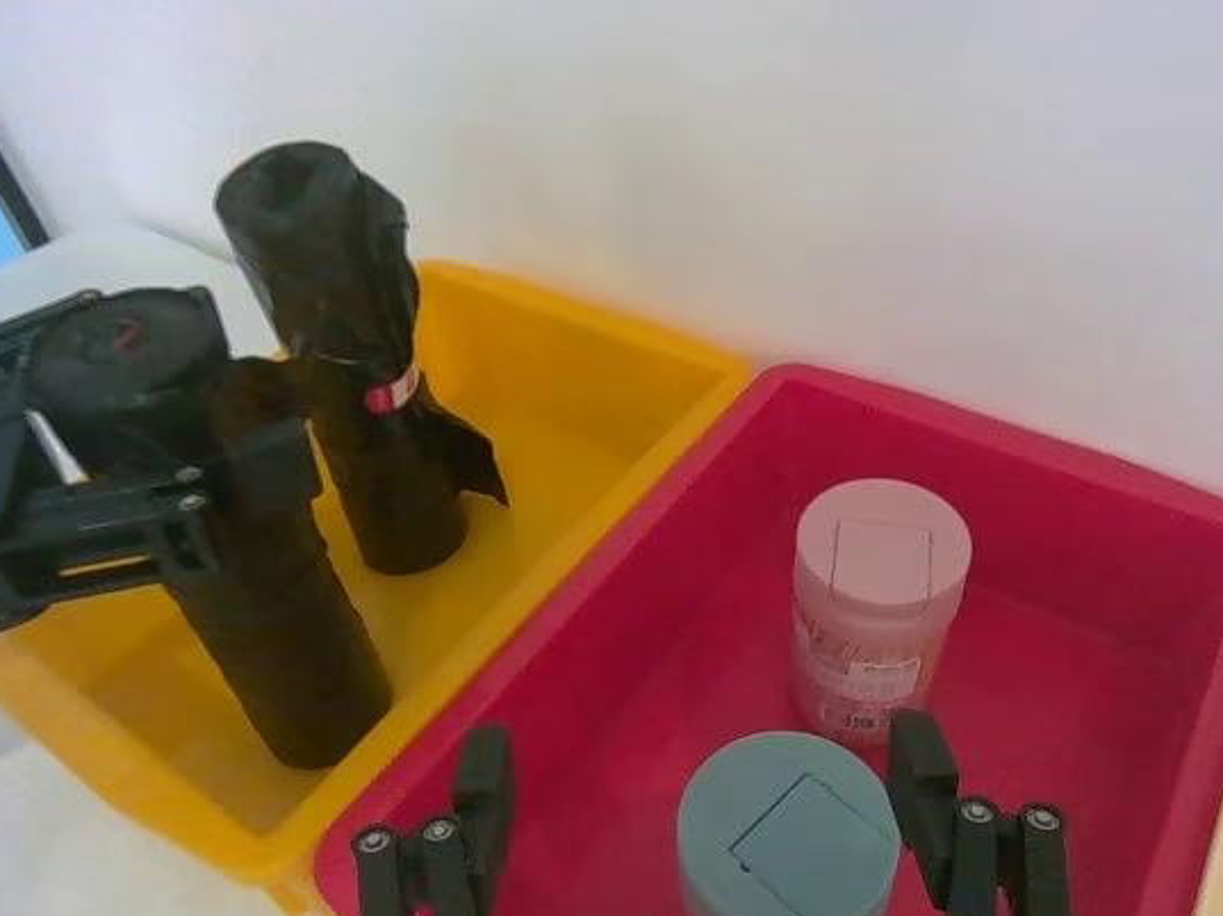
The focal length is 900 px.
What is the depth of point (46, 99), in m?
0.575
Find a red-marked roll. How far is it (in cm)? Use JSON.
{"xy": [363, 345], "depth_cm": 28.7}
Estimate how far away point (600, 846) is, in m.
0.285
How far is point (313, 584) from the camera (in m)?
0.257
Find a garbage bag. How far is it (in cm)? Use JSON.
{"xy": [274, 627], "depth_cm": 25.3}
